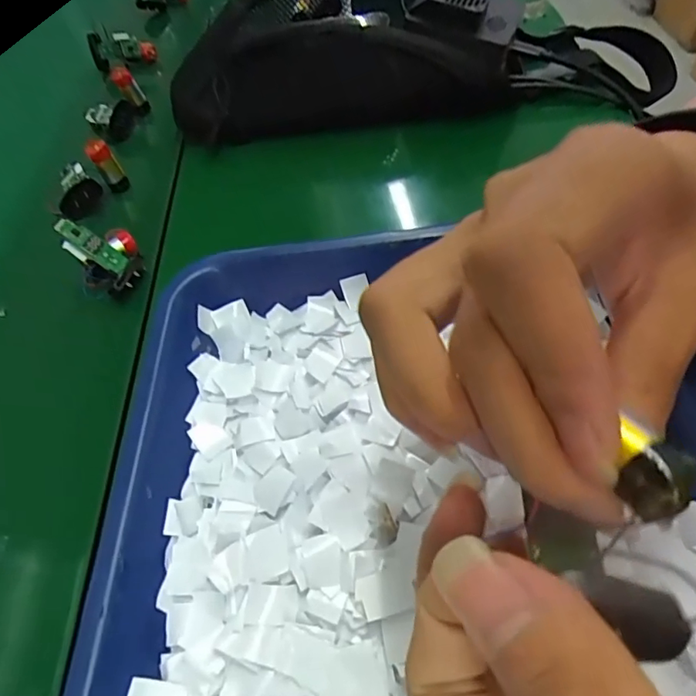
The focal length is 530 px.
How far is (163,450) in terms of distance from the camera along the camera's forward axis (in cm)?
24.2

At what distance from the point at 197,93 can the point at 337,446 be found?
0.328 metres

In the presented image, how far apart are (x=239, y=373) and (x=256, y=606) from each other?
0.114 metres

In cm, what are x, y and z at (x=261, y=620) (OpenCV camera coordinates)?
(-3.3, 10.5, 20.4)

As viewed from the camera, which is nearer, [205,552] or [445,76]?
[205,552]

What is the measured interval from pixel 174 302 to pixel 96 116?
286 millimetres

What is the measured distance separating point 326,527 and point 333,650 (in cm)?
4.3

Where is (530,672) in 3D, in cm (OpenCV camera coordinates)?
(2.9, 5.1, 8.4)

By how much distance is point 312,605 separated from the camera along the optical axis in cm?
20.3

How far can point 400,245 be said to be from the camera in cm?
29.2

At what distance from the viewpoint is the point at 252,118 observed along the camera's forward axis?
15.97 inches

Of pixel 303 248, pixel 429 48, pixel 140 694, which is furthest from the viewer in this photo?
pixel 429 48

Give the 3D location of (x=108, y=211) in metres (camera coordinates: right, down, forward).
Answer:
(-0.188, -0.107, 0.416)

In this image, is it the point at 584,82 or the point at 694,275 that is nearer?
the point at 694,275

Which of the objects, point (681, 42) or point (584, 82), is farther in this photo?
point (681, 42)

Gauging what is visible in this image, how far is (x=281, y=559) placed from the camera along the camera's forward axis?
0.217 m

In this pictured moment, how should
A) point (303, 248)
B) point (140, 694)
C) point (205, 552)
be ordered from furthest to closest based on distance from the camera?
point (303, 248) → point (205, 552) → point (140, 694)

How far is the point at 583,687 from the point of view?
0.080 m

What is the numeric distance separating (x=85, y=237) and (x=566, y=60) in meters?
0.375

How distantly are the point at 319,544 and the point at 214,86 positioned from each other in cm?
35.6

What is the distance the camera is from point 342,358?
0.878ft

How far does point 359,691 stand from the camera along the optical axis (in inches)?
7.30

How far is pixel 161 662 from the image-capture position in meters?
0.199
